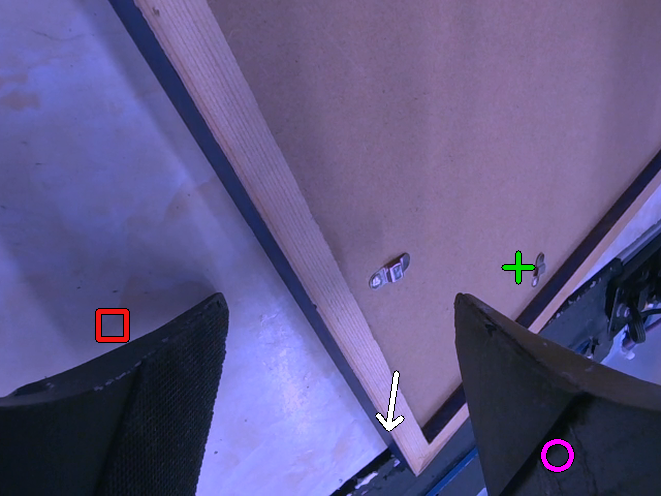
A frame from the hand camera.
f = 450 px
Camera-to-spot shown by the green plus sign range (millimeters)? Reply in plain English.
Approximately 271 mm.
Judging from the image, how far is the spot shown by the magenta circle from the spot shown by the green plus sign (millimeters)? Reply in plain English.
About 210 mm, straight-line.
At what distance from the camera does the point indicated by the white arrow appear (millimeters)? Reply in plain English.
Looks like 230 mm.
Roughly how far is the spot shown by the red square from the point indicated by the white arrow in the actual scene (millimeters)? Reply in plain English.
Just about 153 mm.
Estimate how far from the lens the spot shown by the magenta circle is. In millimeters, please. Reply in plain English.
77 mm from the camera.
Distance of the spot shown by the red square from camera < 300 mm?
Yes.
